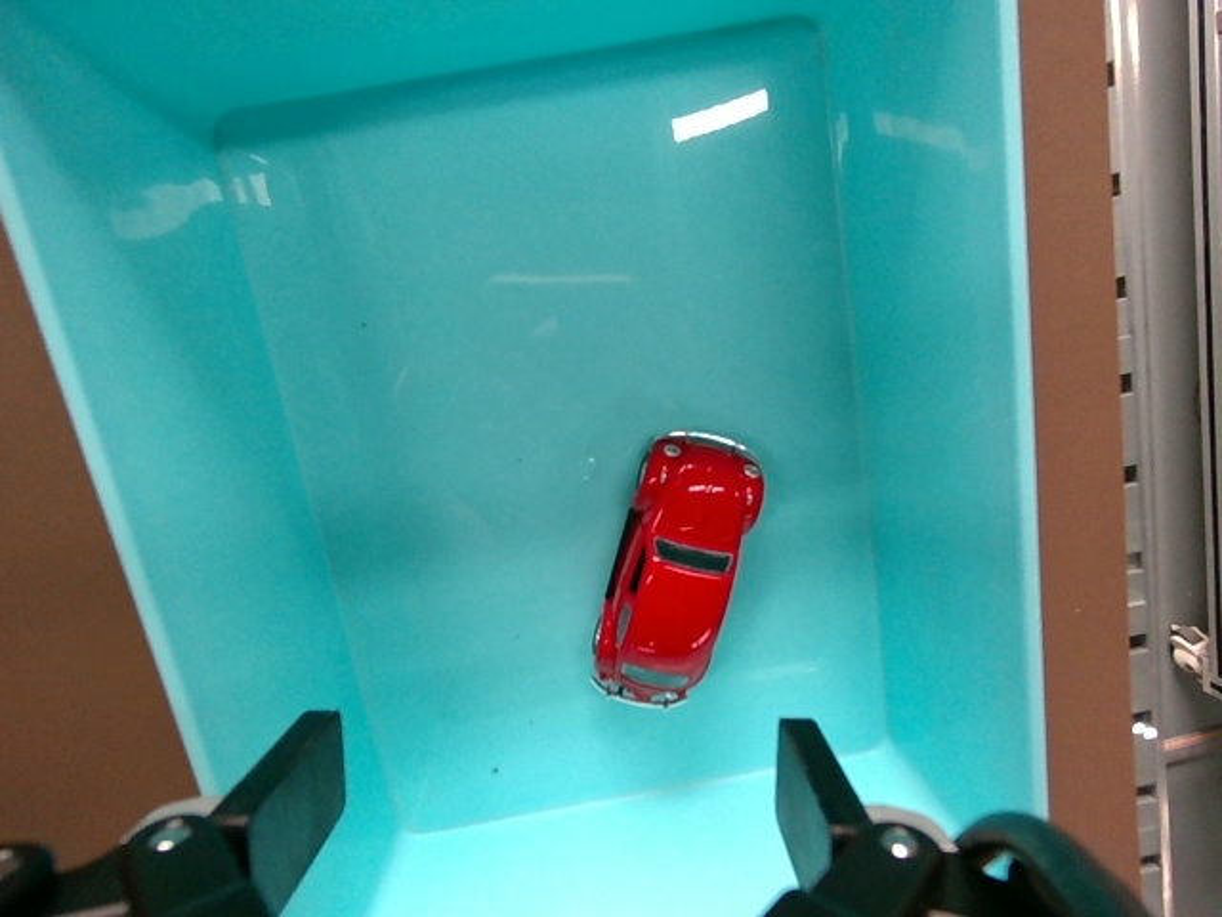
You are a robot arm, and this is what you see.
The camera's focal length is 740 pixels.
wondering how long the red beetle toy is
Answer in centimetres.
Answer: 11.0 cm
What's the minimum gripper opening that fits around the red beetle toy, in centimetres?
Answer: 4.6 cm
